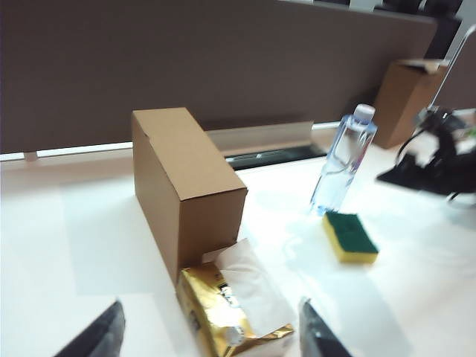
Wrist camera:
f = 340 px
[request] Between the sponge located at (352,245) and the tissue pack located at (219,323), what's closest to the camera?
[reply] tissue pack
